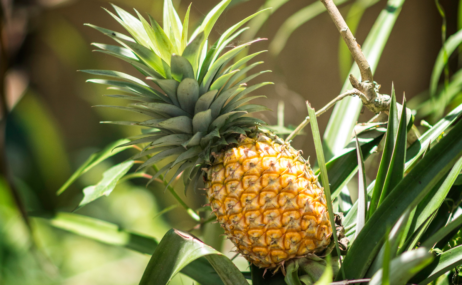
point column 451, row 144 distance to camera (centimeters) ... 31.8
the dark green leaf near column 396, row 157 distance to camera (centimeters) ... 37.8
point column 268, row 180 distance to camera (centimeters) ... 40.3
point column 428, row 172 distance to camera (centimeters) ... 32.6
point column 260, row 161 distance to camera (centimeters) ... 41.3
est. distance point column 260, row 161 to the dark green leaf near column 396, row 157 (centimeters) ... 16.1
